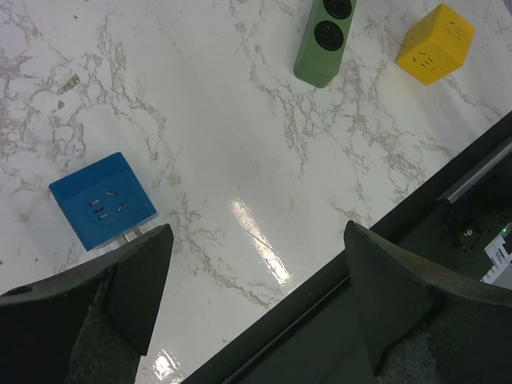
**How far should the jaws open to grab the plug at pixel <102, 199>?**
5.9 centimetres

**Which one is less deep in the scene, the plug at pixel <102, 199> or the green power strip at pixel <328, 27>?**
The plug

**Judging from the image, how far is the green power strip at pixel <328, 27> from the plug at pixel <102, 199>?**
30.4 centimetres

